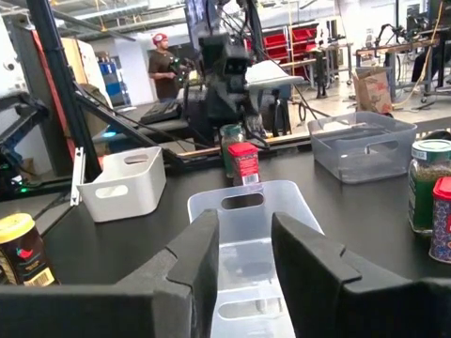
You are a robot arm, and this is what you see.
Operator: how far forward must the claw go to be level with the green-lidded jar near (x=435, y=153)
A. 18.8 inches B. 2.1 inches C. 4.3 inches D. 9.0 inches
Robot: D.
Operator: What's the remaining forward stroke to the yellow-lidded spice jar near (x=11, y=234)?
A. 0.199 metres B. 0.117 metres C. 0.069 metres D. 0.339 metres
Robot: A.
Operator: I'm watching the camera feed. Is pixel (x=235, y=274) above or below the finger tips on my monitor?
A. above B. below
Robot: B.
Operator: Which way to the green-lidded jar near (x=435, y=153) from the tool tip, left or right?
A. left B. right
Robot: B.
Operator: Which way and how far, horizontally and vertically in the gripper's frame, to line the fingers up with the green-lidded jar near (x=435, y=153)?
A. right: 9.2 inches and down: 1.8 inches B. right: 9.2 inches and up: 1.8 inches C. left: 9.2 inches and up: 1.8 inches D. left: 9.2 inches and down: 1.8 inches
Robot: A.
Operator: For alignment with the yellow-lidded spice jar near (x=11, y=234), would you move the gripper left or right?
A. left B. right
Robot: A.
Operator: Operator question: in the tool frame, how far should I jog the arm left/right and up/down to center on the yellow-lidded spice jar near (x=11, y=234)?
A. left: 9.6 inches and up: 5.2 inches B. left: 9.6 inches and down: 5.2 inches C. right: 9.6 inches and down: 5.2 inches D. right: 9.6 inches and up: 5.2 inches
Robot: B.
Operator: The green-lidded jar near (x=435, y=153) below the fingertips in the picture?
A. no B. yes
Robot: A.
